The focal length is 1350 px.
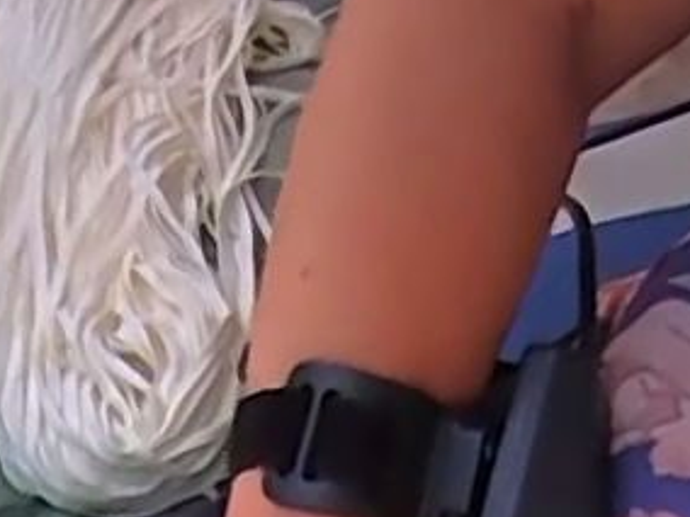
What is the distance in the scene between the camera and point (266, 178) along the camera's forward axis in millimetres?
938

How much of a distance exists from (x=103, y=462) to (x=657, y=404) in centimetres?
45.1

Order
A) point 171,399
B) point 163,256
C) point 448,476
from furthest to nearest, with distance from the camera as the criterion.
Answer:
1. point 163,256
2. point 171,399
3. point 448,476

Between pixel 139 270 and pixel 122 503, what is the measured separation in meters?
0.150

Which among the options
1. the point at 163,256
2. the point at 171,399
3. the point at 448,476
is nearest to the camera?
the point at 448,476

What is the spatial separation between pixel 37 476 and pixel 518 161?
0.498 metres

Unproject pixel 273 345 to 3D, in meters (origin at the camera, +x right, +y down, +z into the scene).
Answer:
(-0.018, 0.022, 0.338)

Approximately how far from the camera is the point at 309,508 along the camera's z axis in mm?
320

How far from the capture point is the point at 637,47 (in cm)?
36.0

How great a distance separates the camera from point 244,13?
1001 millimetres

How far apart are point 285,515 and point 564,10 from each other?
0.462ft

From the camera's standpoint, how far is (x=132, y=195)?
2.902 ft

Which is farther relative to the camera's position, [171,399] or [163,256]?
[163,256]

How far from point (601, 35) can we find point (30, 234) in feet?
1.902

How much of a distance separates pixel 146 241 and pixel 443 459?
0.557 m

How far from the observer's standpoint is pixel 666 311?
1.227ft

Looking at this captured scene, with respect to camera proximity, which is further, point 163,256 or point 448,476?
point 163,256

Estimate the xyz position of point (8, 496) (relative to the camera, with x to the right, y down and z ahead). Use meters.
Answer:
(-0.199, 0.141, 0.784)

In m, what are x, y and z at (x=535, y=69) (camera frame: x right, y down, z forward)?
(0.047, -0.047, 0.339)

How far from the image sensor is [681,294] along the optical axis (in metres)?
0.375

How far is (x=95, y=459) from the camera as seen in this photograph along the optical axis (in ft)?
2.444

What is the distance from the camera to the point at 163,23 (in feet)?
3.218
